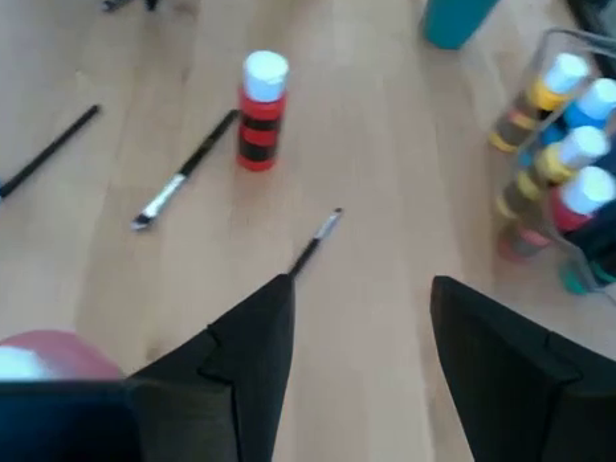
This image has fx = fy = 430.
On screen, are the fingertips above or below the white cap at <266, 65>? The fingertips appear below the white cap at <266, 65> in the picture.
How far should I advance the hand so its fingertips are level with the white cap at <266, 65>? Something like 20.1 centimeters.
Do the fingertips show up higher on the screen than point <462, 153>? No.
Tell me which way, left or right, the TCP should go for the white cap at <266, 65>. That's left.
